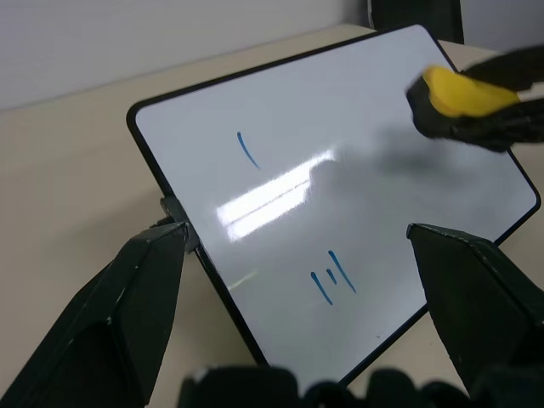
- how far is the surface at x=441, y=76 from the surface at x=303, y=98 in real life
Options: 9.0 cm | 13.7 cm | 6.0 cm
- 9.0 cm
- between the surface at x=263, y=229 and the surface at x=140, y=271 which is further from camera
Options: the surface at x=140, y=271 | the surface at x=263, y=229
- the surface at x=263, y=229
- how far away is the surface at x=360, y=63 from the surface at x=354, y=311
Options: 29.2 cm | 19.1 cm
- 19.1 cm
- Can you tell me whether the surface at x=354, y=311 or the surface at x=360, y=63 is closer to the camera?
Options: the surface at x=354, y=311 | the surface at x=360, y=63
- the surface at x=354, y=311
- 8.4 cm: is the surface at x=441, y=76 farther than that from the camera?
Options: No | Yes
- Yes
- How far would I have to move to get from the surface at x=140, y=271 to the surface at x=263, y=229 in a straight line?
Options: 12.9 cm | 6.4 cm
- 12.9 cm
